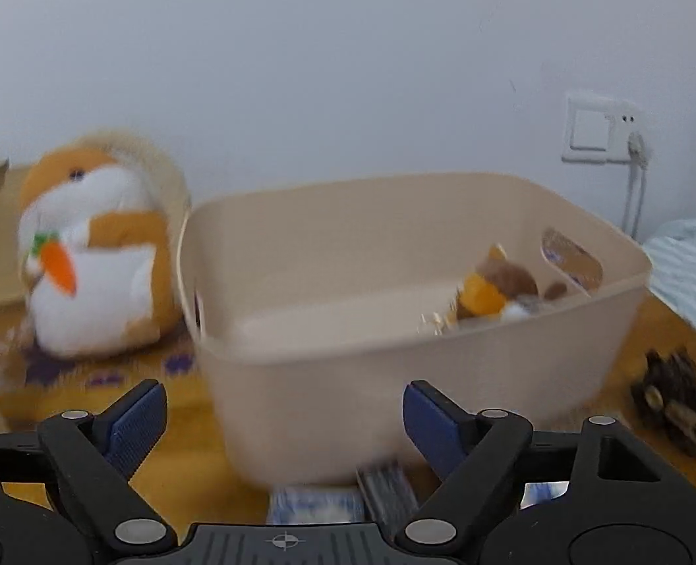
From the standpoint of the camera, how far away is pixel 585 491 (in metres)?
0.068

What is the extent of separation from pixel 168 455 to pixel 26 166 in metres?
0.304

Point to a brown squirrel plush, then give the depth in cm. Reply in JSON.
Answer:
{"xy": [499, 288], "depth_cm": 35.7}

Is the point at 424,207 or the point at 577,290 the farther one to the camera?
the point at 424,207

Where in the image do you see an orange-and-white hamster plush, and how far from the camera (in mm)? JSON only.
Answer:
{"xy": [90, 262], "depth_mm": 314}

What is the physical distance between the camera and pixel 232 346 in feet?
1.290

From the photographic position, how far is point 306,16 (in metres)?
0.434

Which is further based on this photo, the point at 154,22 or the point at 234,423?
the point at 154,22

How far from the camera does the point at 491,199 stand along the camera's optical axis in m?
0.430

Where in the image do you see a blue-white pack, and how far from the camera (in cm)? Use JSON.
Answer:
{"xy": [318, 506], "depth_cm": 25.0}

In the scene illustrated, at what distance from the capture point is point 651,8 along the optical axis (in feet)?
1.703

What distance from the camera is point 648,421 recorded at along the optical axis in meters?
0.318

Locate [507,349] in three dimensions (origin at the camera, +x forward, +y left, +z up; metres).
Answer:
(0.240, -0.081, -0.034)

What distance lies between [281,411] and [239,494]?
0.088 m

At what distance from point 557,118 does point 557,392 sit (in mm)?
409

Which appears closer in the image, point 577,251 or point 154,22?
point 577,251

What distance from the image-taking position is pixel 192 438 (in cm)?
30.8

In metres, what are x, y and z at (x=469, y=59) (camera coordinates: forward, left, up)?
(0.499, -0.142, 0.246)

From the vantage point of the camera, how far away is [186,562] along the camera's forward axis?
2.08 inches

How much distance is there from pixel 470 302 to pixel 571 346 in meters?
0.113

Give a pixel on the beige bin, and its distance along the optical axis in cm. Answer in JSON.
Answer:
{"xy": [353, 400], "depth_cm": 23.1}
